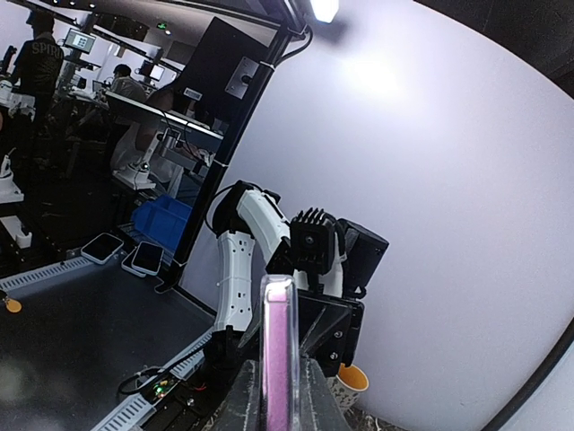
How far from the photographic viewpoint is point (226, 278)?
55.2cm

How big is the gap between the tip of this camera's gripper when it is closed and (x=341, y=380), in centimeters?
55.0

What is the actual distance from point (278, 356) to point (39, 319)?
60.1cm

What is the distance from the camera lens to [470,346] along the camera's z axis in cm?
60.6

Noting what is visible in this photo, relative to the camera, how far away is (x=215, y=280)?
0.774 metres

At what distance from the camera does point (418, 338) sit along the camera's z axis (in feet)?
2.101

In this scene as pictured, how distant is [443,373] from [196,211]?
2.450 ft

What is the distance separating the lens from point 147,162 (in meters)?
1.249

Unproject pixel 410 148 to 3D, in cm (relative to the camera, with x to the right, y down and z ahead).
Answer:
(27.8, -14.3, 59.9)

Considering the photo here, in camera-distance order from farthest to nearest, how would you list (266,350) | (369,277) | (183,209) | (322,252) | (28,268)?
(183,209) → (28,268) → (369,277) → (322,252) → (266,350)

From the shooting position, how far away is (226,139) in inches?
27.28

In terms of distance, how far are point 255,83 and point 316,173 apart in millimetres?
248

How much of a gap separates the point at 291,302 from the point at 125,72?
399.7cm

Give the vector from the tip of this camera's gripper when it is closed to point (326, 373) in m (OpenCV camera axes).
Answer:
(0.041, 0.083, 0.147)

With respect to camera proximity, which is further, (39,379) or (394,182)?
(394,182)

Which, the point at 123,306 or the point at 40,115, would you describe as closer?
the point at 123,306

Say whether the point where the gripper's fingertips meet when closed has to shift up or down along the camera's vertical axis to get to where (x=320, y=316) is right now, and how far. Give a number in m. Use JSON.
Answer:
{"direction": "down", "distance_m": 0.028}

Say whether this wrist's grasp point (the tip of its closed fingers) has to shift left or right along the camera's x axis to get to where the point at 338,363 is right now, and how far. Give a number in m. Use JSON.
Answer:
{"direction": "right", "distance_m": 0.052}

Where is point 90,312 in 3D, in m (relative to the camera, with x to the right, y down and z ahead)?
(-0.396, 0.200, 0.542)

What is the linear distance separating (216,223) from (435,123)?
19.81 inches

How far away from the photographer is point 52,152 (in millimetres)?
2605

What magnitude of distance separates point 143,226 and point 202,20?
3947 mm

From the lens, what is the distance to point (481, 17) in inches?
83.34

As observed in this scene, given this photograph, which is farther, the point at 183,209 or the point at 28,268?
the point at 183,209

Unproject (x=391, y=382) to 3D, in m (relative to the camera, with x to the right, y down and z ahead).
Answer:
(0.287, 0.420, 0.669)

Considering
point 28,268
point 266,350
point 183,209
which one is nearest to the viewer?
point 266,350

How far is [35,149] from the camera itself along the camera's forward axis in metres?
2.343
